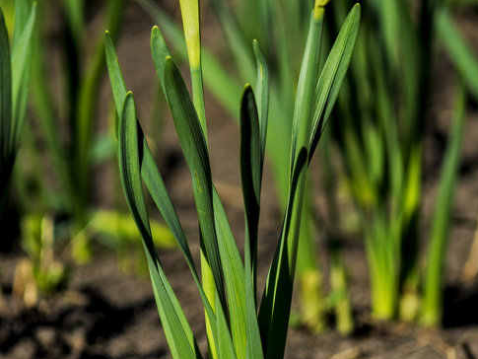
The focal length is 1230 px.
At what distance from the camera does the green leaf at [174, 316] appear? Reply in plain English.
About 465 mm.
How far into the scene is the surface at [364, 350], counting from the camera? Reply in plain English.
Approximately 687 mm.
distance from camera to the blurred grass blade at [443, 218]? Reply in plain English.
681 mm or so.
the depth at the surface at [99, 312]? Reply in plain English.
Looks like 703 mm.
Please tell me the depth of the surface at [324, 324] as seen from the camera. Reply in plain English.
711 mm.
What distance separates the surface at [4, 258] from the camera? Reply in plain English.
Its depth is about 800 mm.
